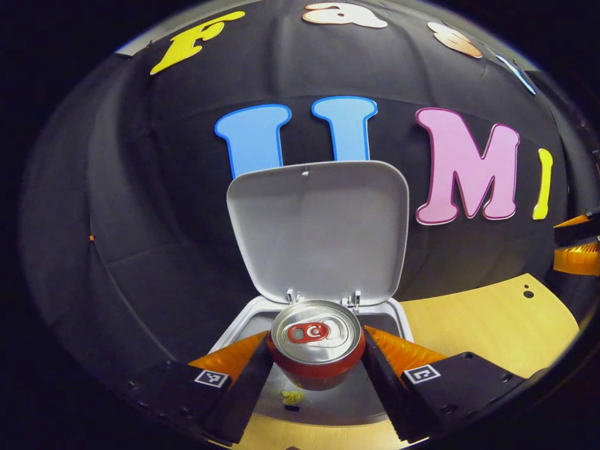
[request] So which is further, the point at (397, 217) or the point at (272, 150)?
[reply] The point at (272, 150).
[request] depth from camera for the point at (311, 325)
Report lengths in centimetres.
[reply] ~10.1 cm.
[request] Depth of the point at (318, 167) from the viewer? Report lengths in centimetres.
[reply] ~18.3 cm.
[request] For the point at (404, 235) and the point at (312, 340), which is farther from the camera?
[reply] The point at (404, 235).
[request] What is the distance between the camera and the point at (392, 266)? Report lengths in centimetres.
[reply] ~21.5 cm.
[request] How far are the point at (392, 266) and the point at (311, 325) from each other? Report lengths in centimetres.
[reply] ~15.4 cm.
